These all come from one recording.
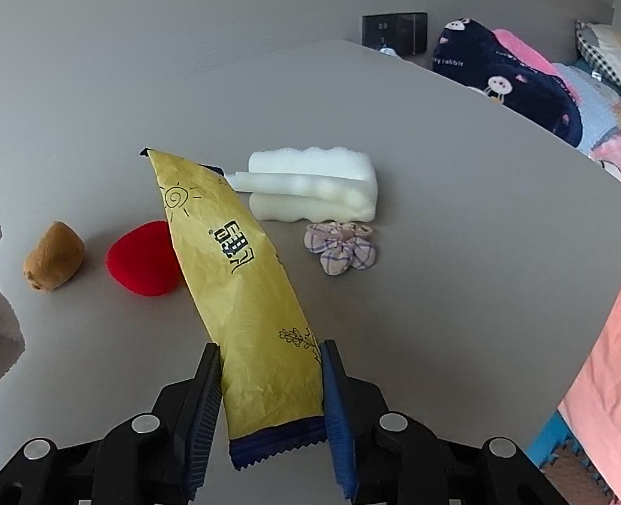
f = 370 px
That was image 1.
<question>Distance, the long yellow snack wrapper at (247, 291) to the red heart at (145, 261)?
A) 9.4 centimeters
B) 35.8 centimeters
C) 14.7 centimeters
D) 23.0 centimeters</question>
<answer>A)</answer>
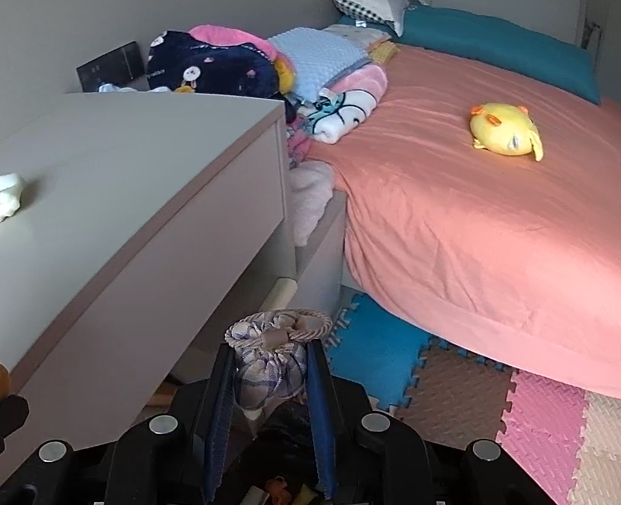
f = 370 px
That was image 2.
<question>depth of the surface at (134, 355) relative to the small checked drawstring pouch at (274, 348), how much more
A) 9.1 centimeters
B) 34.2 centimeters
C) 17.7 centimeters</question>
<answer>C)</answer>
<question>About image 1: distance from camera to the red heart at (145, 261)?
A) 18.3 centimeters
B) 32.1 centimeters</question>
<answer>A)</answer>
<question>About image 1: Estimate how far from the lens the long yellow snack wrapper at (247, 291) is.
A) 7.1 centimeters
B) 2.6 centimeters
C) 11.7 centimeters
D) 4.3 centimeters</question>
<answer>C)</answer>
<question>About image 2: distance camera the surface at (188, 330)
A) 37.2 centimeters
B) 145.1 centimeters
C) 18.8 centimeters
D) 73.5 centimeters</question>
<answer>A)</answer>
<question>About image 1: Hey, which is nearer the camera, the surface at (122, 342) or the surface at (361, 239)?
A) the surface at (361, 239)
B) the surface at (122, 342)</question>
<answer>B)</answer>
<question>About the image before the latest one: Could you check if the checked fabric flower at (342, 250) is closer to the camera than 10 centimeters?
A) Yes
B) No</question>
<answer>B)</answer>
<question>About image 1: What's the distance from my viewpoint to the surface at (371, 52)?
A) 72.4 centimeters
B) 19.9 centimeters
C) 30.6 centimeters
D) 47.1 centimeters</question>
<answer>D)</answer>
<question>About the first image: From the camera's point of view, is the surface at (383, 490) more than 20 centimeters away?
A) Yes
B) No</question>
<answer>B)</answer>
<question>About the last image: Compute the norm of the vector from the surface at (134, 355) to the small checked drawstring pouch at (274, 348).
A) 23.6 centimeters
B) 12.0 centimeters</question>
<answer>A)</answer>
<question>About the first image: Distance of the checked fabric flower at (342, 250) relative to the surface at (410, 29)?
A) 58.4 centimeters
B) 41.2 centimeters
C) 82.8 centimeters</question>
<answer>A)</answer>
